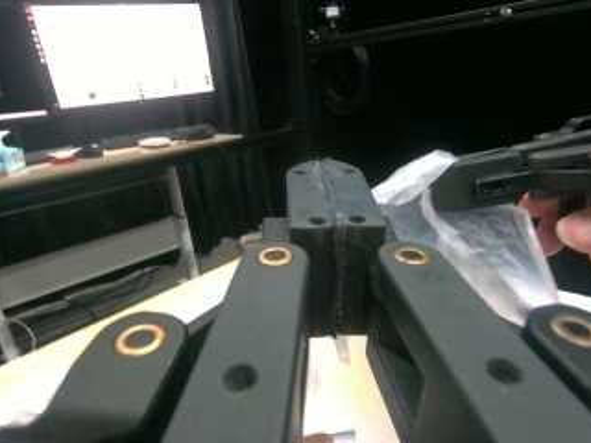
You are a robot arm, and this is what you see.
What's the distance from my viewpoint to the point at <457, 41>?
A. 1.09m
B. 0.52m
A.
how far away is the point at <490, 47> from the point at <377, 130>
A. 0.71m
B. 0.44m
B.
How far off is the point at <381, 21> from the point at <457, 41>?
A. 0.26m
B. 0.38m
A.
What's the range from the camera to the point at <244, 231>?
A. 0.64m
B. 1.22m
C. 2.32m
C.
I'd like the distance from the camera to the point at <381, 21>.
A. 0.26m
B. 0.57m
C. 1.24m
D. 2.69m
C.
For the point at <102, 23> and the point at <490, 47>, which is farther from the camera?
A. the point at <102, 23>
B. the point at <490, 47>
A.
